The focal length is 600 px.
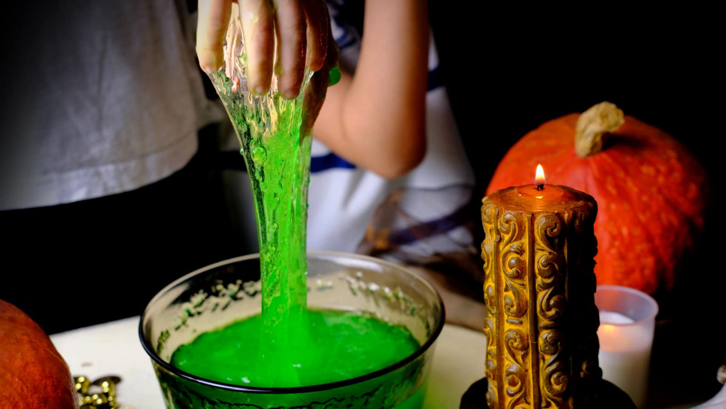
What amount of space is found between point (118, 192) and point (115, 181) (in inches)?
1.2

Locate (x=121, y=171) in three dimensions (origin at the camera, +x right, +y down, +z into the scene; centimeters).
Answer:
(-41, -6, 103)

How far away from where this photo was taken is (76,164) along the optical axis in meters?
1.01

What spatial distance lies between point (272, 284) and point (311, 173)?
75 cm

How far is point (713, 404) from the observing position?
1.56 ft

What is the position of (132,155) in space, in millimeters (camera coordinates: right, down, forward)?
(-400, -85, 1046)

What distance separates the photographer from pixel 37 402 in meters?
0.48

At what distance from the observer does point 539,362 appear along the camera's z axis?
1.46 feet

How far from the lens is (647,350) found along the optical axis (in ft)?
1.92

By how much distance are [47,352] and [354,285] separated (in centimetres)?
32

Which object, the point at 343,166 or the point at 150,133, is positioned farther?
the point at 343,166

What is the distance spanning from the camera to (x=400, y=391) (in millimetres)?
527

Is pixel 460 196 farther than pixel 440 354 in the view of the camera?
Yes

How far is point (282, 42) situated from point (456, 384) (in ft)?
1.35

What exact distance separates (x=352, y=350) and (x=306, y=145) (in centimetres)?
21

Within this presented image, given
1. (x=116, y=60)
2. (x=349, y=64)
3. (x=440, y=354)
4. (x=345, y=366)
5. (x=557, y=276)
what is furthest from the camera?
(x=349, y=64)

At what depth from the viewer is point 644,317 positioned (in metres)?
0.62

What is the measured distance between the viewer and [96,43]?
1.00 meters

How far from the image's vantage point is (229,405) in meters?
0.49

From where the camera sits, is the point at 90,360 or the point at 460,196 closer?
the point at 90,360

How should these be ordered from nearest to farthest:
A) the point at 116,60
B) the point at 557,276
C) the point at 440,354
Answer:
the point at 557,276
the point at 440,354
the point at 116,60

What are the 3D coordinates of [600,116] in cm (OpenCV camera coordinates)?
(28, -10, 70)

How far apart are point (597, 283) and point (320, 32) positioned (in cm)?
52
